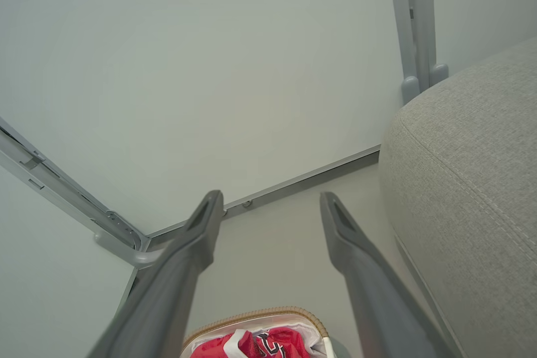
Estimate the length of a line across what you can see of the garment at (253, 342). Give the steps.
True size ≈ 16.1 cm
Edges: (206, 342), (303, 342)
Size in pixels = 303 − 206 = 97 px
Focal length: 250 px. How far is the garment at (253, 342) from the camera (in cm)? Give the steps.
Depth = focal length × true size / size in pixels = 250 × 16.1 / 97 = 41.5 cm
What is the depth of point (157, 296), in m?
0.063
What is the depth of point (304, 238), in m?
0.664
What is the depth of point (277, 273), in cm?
62.6
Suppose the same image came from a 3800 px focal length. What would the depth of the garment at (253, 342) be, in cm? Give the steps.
Depth = focal length × true size / size in pixels = 3800 × 16.1 / 97 = 630.7 cm
